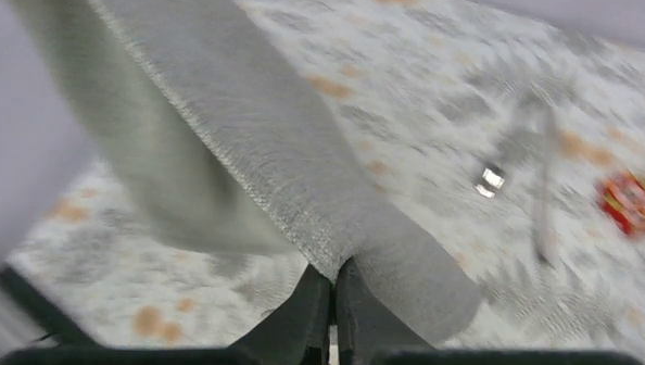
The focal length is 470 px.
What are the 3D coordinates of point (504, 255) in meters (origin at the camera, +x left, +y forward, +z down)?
(-0.210, 0.530, 0.085)

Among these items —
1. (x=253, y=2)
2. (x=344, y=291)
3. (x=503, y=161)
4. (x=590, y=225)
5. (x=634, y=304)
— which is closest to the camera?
(x=344, y=291)

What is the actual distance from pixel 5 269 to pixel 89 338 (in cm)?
20.7

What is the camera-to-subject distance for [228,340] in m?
0.559

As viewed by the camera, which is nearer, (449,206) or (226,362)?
(226,362)

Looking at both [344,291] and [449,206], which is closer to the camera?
[344,291]

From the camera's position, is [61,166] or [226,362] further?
[61,166]

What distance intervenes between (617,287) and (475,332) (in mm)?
160

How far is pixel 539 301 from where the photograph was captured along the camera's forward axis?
498mm

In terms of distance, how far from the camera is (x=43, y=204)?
750 mm

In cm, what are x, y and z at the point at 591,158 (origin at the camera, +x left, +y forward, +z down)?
(-32.7, 56.1, -3.0)

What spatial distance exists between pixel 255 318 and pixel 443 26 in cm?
50.1

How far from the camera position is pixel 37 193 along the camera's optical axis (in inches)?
29.38

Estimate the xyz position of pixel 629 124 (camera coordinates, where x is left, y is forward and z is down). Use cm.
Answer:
(-38.0, 57.0, -7.2)

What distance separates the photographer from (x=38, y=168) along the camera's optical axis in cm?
73.2

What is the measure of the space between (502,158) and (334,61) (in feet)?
0.966

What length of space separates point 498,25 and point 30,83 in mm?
672

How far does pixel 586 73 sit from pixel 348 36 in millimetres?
347

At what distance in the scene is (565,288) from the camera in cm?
49.8

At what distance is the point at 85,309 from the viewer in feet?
2.054

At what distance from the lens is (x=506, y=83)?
63.9 centimetres

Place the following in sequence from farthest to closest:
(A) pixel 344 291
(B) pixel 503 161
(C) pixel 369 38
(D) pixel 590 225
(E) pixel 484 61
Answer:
(C) pixel 369 38, (E) pixel 484 61, (B) pixel 503 161, (D) pixel 590 225, (A) pixel 344 291

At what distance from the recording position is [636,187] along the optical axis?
51.8 centimetres
